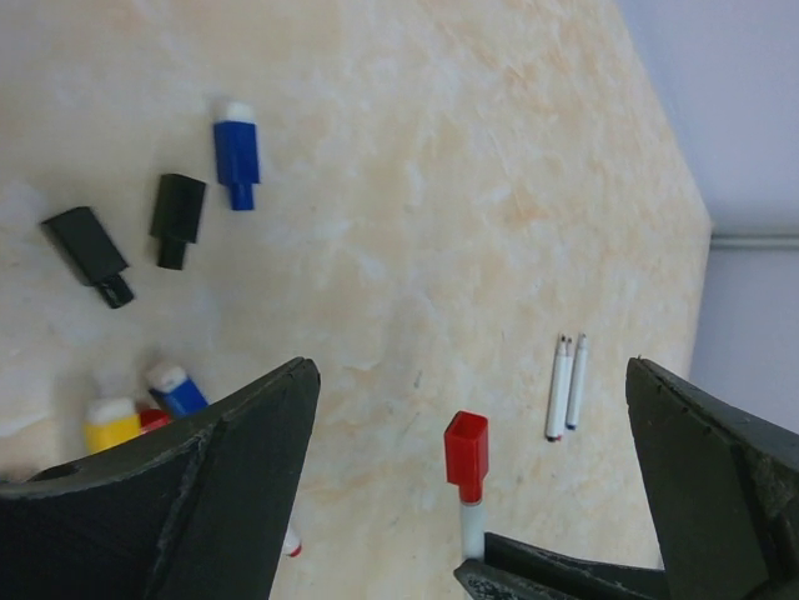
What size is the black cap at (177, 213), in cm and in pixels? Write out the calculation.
Real size ≈ 3.4 cm
Opposite edges: (167, 268), (184, 176)
Size in the image = √((184 − 167)² + (268 − 176)²) = 94 px
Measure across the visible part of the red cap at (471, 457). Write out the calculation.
Real size ≈ 1.4 cm
Opposite edges: (446, 457), (487, 457)
Size in the image = 487 − 446 = 41 px
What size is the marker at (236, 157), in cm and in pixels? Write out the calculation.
Real size ≈ 4.2 cm
Opposite edges: (232, 101), (241, 211)
Size in the image = √((241 − 232)² + (211 − 101)²) = 110 px
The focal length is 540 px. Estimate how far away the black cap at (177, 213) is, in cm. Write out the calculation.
Depth = focal length × real size / size in the image = 540 × 3.4 / 94 = 19.5 cm
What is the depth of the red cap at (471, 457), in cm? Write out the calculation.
Depth = focal length × real size / size in the image = 540 × 1.4 / 41 = 18.4 cm
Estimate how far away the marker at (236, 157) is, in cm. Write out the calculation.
Depth = focal length × real size / size in the image = 540 × 4.2 / 110 = 20.6 cm
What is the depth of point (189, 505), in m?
0.08
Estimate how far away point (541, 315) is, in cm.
42.7
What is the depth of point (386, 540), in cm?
30.2
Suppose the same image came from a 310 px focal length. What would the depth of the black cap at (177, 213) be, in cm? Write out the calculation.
Depth = focal length × real size / size in the image = 310 × 3.4 / 94 = 11.2 cm
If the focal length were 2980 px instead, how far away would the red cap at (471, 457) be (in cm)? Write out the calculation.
Depth = focal length × real size / size in the image = 2980 × 1.4 / 41 = 101.8 cm
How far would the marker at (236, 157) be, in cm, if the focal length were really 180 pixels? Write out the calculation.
Depth = focal length × real size / size in the image = 180 × 4.2 / 110 = 6.9 cm
